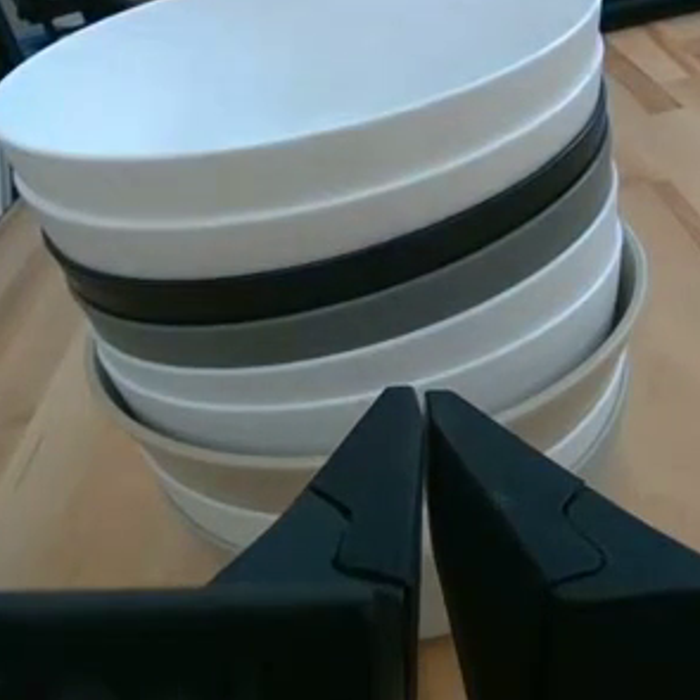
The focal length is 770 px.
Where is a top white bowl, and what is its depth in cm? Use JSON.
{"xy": [259, 62], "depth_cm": 22.1}
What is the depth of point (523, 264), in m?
0.171
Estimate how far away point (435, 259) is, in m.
0.161
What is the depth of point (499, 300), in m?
0.170
